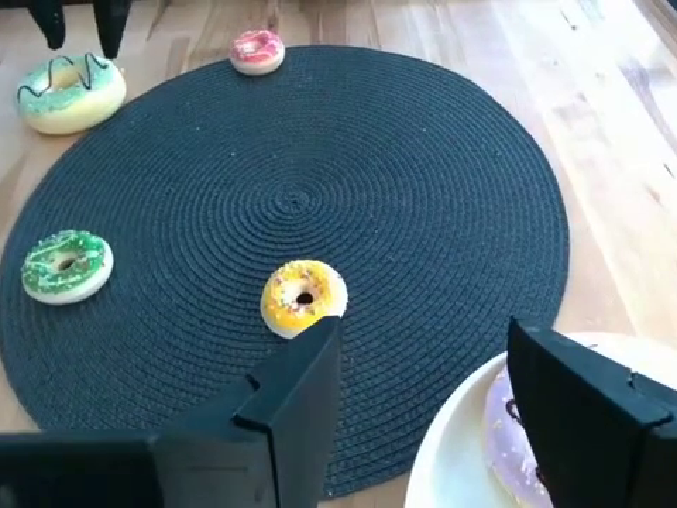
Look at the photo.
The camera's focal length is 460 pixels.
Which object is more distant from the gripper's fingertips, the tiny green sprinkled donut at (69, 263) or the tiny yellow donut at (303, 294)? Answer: the tiny green sprinkled donut
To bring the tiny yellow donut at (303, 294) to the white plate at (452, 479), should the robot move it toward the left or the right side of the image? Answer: right
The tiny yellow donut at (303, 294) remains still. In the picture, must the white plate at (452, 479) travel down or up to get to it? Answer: up
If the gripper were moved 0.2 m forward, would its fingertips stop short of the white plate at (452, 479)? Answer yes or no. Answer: no
